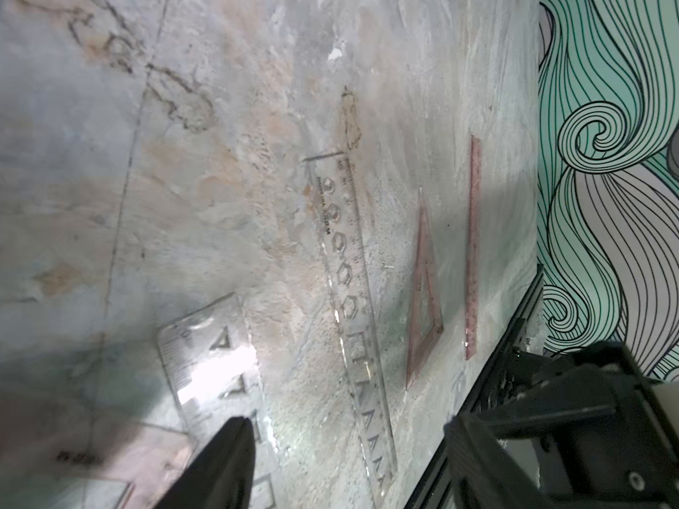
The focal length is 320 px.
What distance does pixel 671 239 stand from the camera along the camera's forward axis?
1.730ft

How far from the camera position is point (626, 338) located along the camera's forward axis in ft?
1.996

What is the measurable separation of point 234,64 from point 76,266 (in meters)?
0.081

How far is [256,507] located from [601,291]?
0.719 meters

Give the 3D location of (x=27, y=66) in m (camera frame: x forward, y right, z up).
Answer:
(0.080, -0.074, 0.042)

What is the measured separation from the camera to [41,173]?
83 millimetres

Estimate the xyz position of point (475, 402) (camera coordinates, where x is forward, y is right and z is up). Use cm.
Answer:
(35.6, 15.0, -15.3)

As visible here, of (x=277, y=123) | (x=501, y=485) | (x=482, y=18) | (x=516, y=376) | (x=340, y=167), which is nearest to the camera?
(x=501, y=485)

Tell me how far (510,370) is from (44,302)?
1.509 ft

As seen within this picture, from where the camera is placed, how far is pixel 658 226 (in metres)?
0.532

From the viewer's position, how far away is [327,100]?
0.156 m

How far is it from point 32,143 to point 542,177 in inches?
28.40

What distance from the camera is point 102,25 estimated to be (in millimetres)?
90

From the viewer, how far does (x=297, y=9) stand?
13.9 cm

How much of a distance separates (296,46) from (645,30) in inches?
25.25

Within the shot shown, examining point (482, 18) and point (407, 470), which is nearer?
point (407, 470)

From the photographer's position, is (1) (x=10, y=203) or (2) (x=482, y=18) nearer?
(1) (x=10, y=203)

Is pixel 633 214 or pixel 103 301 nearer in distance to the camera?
pixel 103 301

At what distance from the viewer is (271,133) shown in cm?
13.3

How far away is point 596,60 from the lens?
51.9 centimetres

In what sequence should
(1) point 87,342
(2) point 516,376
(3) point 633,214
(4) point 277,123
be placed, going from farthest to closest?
(3) point 633,214, (2) point 516,376, (4) point 277,123, (1) point 87,342

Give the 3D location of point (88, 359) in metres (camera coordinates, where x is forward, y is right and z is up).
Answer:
(0.093, -0.069, -0.027)

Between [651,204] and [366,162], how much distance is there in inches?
24.52
